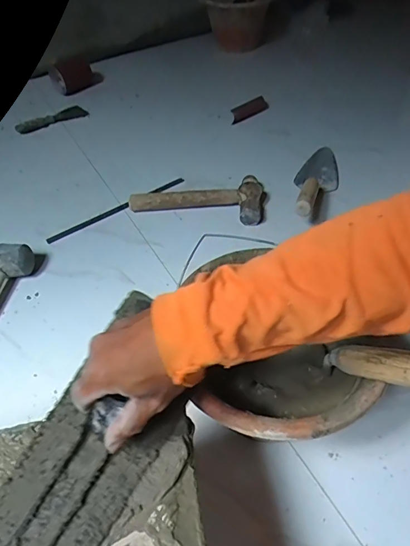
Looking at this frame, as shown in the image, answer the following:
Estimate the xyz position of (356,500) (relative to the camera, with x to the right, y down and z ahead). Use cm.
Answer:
(18.7, 28.1, 51.9)

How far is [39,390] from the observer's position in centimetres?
64.6

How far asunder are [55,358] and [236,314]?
0.48 metres

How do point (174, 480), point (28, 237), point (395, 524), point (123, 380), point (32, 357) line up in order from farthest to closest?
point (28, 237) → point (32, 357) → point (395, 524) → point (174, 480) → point (123, 380)

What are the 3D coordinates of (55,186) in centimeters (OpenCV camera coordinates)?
(-36.6, -21.2, 102.9)

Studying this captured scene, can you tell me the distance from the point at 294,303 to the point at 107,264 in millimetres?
598

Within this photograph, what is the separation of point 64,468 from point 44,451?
0.077 ft

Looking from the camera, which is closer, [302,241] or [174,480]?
[302,241]

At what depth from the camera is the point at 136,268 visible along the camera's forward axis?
0.81 m

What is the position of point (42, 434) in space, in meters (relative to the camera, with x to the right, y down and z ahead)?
(-0.144, 0.143, 0.373)

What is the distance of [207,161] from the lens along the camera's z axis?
110.6cm

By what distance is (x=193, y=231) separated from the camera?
2.823 feet

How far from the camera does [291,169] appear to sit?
108.9 cm

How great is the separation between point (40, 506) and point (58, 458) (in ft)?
0.12

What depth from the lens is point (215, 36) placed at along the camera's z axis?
1.60 meters

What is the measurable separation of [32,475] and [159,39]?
1.70 meters

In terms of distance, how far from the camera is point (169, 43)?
5.454 ft

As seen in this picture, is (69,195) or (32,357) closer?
(32,357)

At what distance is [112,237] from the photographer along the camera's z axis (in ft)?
2.92

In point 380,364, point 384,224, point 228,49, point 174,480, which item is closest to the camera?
point 384,224

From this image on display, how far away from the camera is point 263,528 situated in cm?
51.0

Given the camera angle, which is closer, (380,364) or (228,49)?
(380,364)

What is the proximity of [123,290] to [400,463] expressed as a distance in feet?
1.67
